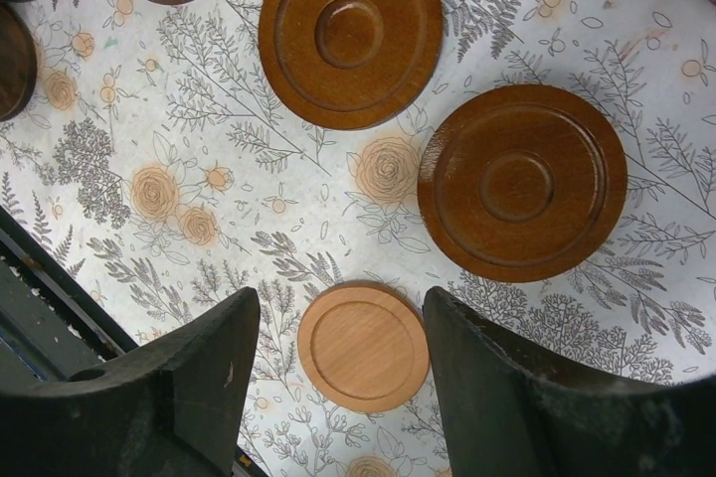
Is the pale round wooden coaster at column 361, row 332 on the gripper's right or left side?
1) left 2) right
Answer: 2) right
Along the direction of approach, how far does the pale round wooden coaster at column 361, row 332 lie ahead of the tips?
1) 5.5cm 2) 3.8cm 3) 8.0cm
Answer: 1) 5.5cm
